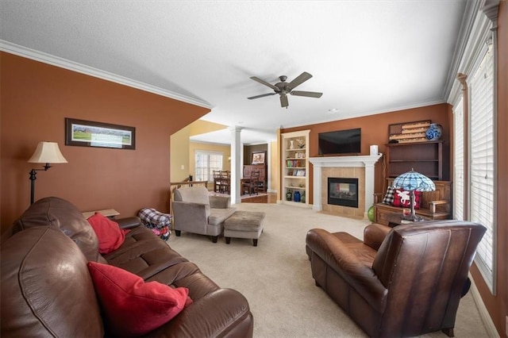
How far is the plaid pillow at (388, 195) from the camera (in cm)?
411.3
